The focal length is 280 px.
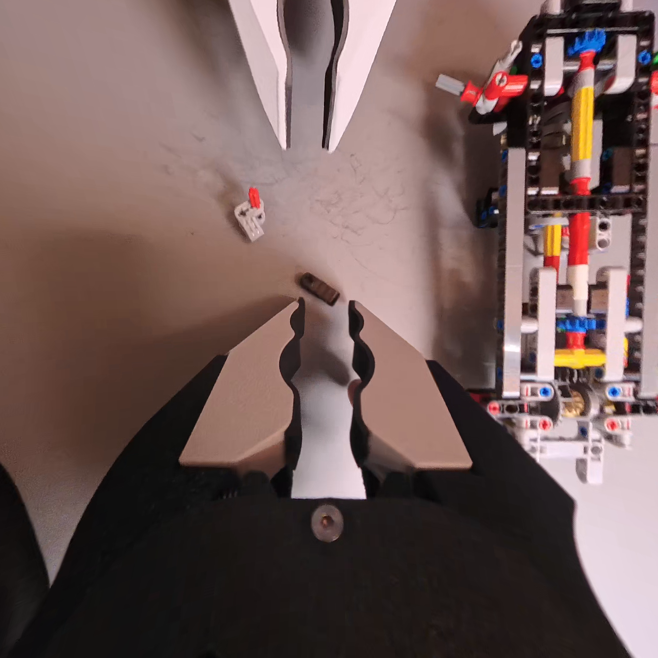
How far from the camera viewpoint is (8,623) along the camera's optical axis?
0.12m

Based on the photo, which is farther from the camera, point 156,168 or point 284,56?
point 156,168

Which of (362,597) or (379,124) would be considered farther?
(379,124)

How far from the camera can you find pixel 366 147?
16.5 centimetres

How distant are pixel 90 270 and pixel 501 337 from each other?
20.7 cm

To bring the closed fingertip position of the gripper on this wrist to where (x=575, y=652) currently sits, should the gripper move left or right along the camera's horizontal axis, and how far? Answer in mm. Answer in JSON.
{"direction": "right", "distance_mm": 33}

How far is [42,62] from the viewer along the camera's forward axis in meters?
0.14

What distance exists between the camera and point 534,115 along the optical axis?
12.8cm

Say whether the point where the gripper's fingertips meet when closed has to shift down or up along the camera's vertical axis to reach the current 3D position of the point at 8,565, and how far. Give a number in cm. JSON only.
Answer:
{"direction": "down", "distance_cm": 11.6}

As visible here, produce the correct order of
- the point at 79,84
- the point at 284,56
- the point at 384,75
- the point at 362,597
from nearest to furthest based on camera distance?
1. the point at 362,597
2. the point at 284,56
3. the point at 79,84
4. the point at 384,75

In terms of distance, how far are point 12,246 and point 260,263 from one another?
0.381ft

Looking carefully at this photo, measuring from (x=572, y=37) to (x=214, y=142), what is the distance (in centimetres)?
17.9

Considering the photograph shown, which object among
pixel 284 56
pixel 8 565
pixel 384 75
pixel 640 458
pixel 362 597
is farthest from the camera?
pixel 640 458

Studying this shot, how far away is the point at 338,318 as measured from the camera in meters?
0.16

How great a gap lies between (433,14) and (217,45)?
0.14 metres

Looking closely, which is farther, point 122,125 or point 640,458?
point 640,458

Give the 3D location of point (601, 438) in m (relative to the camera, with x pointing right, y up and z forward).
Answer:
(0.139, -0.056, 0.141)

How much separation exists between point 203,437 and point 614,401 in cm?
18.7

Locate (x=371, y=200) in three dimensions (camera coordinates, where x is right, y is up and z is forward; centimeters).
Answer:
(2.5, 7.7, 16.5)

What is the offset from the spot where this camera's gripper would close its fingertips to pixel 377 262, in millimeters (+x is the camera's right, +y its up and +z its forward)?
(29, 26, 12)

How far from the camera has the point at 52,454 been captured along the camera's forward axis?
0.437 feet

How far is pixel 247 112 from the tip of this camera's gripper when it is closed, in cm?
11.5

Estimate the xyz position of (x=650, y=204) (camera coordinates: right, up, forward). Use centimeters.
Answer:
(15.0, 5.8, 12.9)

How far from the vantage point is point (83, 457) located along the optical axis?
13.5 centimetres

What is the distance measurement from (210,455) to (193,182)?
14.4 centimetres

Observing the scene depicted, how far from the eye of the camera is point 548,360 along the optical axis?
13.2 centimetres

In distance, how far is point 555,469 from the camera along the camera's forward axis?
18.0 centimetres
